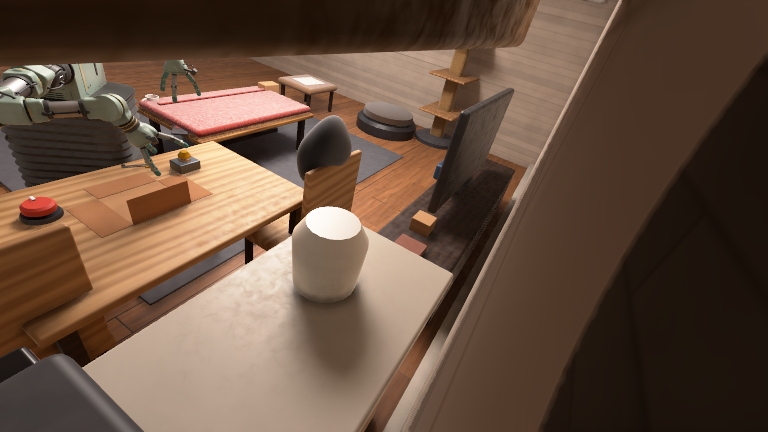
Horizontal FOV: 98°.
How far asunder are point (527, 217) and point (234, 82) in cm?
573.7

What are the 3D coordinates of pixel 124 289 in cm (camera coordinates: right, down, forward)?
(-76.0, 21.5, 98.2)

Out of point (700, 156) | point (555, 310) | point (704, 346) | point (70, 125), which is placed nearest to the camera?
point (555, 310)

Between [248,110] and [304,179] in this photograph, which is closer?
[304,179]

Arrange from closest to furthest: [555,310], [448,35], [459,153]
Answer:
[555,310]
[448,35]
[459,153]

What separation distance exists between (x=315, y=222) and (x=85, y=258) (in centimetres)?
79.5

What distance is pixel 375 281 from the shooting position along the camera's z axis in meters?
0.99

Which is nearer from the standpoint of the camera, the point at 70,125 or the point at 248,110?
the point at 70,125

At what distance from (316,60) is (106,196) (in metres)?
5.03

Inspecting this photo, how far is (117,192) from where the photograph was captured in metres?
1.31

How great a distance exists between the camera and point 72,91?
134.0cm

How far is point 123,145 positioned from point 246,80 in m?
4.18

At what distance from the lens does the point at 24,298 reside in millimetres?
821

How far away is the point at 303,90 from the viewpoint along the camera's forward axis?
4.24 meters

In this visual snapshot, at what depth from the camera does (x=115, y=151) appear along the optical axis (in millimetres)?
1506

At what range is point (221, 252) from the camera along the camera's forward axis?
83.76 inches

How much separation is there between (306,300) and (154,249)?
2.073 feet

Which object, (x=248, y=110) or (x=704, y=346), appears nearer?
(x=704, y=346)

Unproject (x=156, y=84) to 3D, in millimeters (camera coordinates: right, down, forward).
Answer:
(-2896, -1674, 4269)

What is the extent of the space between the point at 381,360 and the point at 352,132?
12.676 feet

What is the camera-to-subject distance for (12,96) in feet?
3.11

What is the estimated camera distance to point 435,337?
1.87 meters

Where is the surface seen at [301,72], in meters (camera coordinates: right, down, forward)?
(-1.445, -2.513, 5.873)
